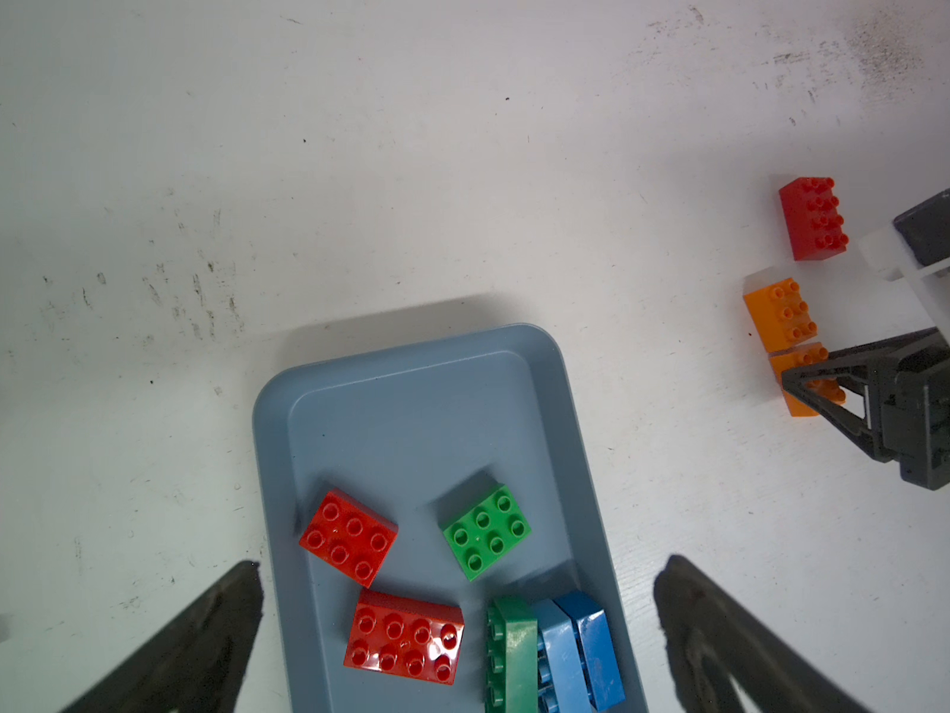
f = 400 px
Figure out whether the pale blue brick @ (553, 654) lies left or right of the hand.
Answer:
right
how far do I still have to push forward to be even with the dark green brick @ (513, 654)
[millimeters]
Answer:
66
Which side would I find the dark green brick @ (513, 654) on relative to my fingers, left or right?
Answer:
right
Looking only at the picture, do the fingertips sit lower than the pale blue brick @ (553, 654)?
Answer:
no
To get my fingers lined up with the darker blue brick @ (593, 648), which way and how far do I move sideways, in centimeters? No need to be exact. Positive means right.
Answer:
8
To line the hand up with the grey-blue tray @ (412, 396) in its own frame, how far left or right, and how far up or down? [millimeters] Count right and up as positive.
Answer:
(-35, -61)
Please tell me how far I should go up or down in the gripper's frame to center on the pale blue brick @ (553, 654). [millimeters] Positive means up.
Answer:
-161
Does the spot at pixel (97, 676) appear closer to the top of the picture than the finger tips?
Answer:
no
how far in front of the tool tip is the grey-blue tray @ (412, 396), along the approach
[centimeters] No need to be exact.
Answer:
17
